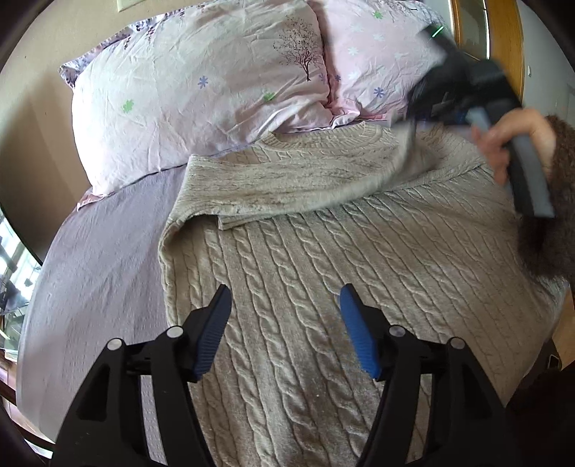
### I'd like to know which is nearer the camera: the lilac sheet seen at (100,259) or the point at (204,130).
the lilac sheet seen at (100,259)

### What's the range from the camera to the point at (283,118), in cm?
about 35.0 centimeters

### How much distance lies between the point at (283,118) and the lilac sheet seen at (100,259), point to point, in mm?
about 364 millimeters

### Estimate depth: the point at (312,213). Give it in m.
about 0.212 meters

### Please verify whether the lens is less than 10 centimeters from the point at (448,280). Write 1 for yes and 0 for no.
0

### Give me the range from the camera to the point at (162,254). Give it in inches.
about 7.1 inches

